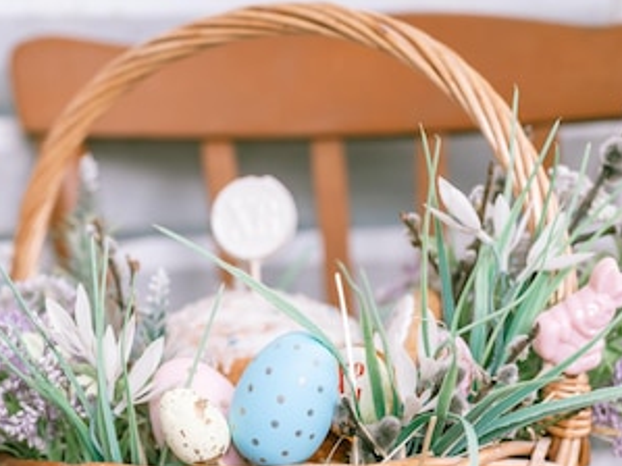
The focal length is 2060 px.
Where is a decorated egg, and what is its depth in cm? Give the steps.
Pixel: (286, 400)
Endpoints: (258, 462), (313, 338)
Size in the image = √((313 - 258)² + (462 - 338)²) = 136 px
True size ≈ 6.0 cm
Distance from the camera = focal length × true size / size in the image = 2060 × 6.0 / 136 = 90.9 cm
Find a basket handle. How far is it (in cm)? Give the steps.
Pixel: (261, 28)
Endpoints: (48, 132), (477, 73)
Size in the image = √((477 - 48)² + (132 - 73)²) = 433 px
True size ≈ 21.4 cm
Distance from the camera = focal length × true size / size in the image = 2060 × 21.4 / 433 = 101.8 cm
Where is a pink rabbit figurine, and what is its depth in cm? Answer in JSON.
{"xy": [585, 317], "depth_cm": 91.6}
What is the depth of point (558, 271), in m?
0.94
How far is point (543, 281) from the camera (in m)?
0.93
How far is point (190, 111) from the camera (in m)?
1.37
